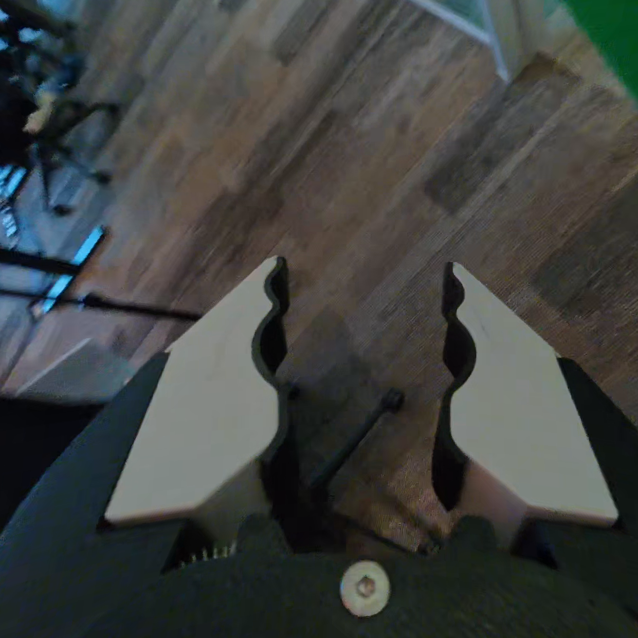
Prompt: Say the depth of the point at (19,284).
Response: 271.4 centimetres

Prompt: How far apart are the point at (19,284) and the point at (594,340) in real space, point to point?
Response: 301.3 centimetres

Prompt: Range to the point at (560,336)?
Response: 98.6 centimetres

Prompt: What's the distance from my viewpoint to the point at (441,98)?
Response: 125.8 centimetres

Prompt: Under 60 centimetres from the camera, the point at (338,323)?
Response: No

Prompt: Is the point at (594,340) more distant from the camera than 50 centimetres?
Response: Yes

